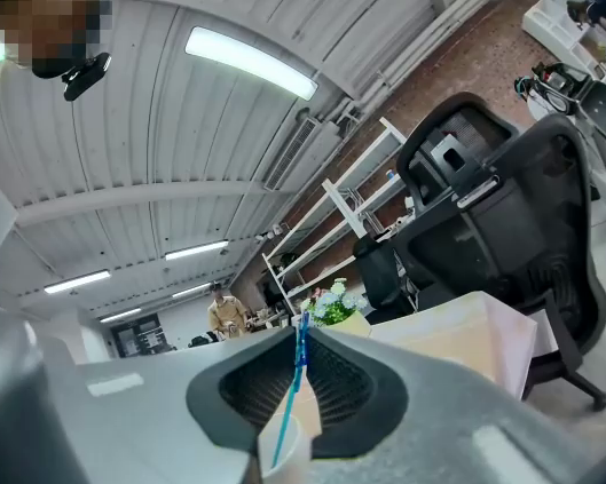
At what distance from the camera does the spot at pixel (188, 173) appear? Looks like 188.1 centimetres.
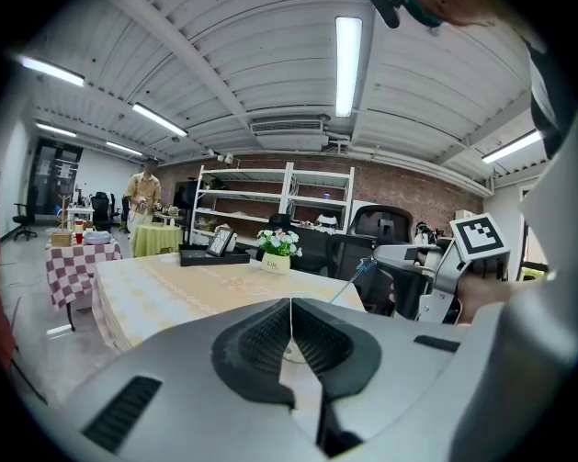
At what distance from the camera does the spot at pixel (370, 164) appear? Looks like 236.7 centimetres.
